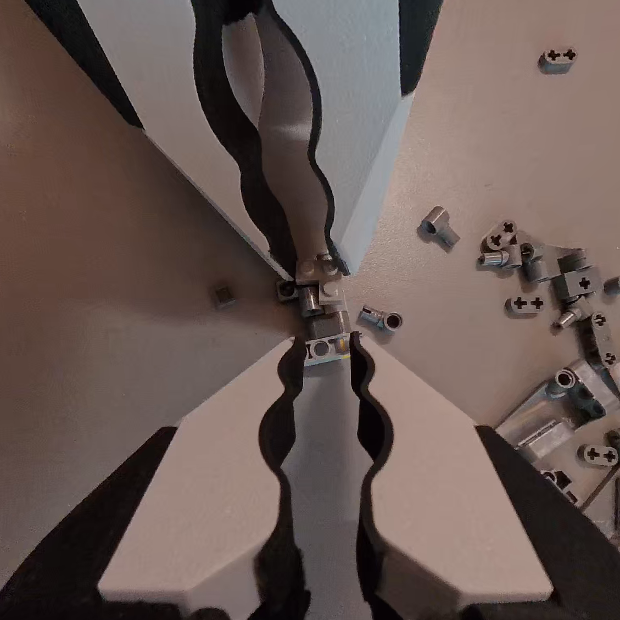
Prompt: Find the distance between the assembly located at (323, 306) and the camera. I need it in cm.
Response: 15.8 cm

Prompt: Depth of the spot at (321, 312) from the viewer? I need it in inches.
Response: 6.4 in

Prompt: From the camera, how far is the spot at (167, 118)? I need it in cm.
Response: 12.0 cm

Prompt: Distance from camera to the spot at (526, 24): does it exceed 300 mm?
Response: no

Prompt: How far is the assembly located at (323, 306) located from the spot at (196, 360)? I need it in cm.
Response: 5.0 cm

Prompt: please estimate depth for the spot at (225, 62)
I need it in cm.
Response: 13.2 cm

